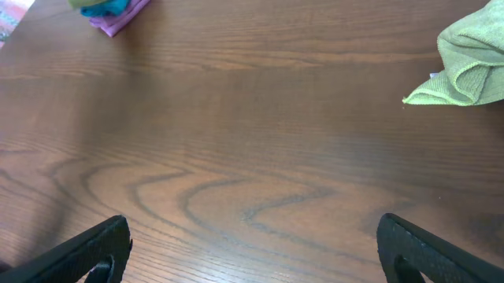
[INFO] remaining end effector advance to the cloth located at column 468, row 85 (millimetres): 201
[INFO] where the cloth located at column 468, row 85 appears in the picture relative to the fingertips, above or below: above
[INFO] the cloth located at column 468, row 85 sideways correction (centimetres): 23.2 to the right
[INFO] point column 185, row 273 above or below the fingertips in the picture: below
